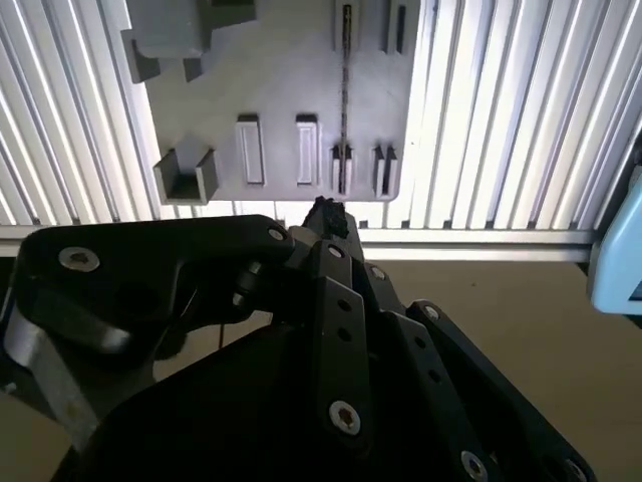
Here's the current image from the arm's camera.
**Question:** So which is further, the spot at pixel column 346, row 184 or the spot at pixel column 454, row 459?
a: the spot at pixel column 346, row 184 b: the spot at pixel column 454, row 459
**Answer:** a

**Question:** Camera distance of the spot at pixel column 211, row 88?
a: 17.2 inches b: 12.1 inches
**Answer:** b

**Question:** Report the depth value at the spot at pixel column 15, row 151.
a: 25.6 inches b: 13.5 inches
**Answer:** b

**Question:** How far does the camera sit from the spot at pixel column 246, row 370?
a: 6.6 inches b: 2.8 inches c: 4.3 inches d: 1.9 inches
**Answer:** b

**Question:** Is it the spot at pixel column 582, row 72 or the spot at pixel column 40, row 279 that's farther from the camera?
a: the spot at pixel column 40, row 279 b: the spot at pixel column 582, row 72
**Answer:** b

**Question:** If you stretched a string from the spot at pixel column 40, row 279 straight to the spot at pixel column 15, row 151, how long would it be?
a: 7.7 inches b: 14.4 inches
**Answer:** b

